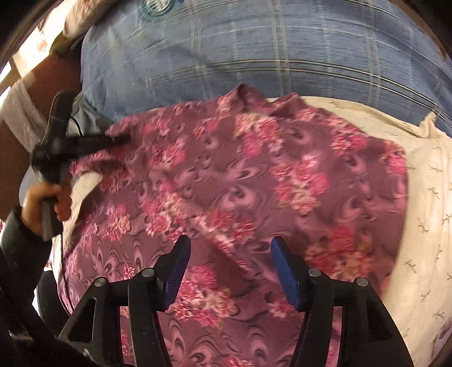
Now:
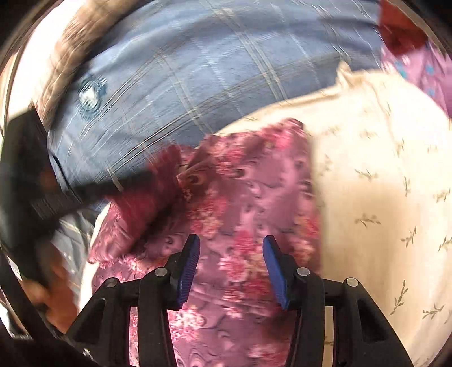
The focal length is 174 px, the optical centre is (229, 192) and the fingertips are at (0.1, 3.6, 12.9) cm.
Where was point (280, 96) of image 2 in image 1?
[372, 101]
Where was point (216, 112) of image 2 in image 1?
[305, 76]
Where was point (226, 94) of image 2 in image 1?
[325, 66]
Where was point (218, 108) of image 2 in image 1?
[309, 74]
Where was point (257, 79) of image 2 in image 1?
[362, 74]
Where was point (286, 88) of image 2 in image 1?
[380, 98]
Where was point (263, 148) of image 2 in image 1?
[380, 154]
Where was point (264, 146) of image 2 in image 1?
[381, 153]
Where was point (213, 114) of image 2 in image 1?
[302, 77]
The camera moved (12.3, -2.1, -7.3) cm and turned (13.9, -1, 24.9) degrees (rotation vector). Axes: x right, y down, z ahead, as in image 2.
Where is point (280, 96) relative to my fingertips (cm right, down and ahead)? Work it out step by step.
Match in image 1: (372, 101)
Lens distortion: too large to triangulate
Estimated depth ≈ 26.2 cm
Right of the camera ≈ 9.0 cm
Down from the camera ≈ -16.8 cm
Offset = (right, down, depth) − fingertips = (9.0, -16.8, 26.2) − (0.1, 3.6, 12.9) = (8.9, -20.4, 13.3) cm
Is that point where the fingertips would close? no
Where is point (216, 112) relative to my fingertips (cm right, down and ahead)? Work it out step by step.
Match in image 1: (305, 76)
Lens distortion: too large to triangulate
Estimated depth ≈ 30.3 cm
Right of the camera ≈ -2.5 cm
Down from the camera ≈ -15.1 cm
Offset = (right, down, depth) − fingertips = (-2.5, -15.1, 30.3) − (0.1, 3.6, 12.9) = (-2.6, -18.7, 17.4) cm
Is that point where the fingertips would close? no
